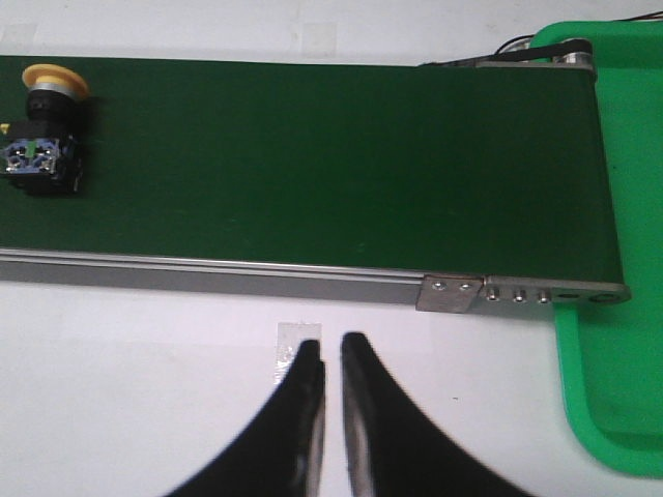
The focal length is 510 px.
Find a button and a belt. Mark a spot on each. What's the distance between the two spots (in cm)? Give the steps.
Button: pixel (42, 146), depth ≈ 31.1 cm
Belt: pixel (312, 156), depth ≈ 32.8 cm
Gap in the image plane ≈ 16.2 cm
Depth gap = 32.8 − 31.1 = 1.7 cm
Total distance = √(gap in the image plane² + depth gap²) = √(16.2² + 1.7²) = 16.3 cm
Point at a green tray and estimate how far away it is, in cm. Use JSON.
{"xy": [622, 342], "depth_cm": 33.8}
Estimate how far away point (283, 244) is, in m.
0.305
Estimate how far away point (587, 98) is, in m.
0.333
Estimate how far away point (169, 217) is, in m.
0.316
